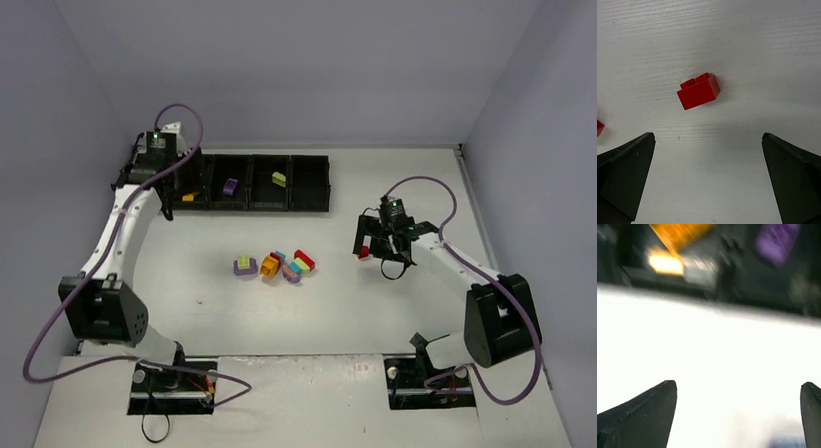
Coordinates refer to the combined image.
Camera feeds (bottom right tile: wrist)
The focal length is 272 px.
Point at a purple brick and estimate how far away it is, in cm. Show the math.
Pixel: (777, 232)
Edges: (761, 228), (794, 242)
Size in pixels = √((794 - 761)² + (242 - 228)²) = 36 px
Actual size ≈ 4.6 cm
Distance = focal length × actual size / size in pixels = 272 × 4.6 / 36 = 34.8 cm
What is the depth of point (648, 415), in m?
0.109
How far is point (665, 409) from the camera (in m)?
0.132
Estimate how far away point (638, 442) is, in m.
0.099
